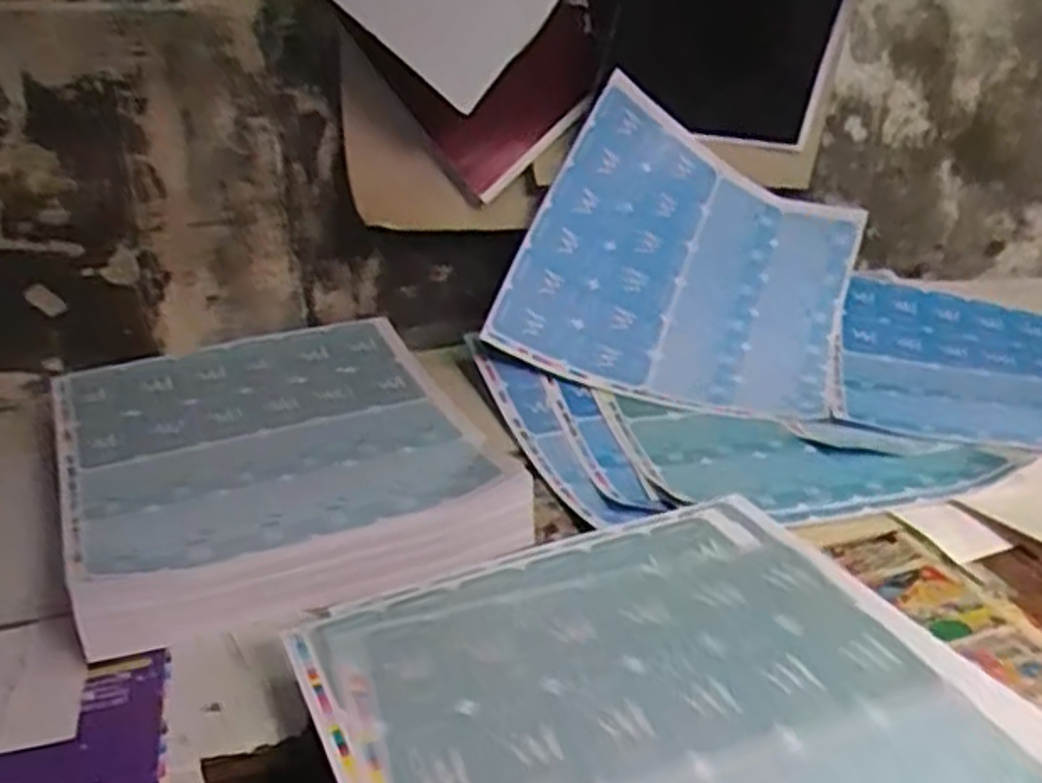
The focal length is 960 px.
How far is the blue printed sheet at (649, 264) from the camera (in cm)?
110.0
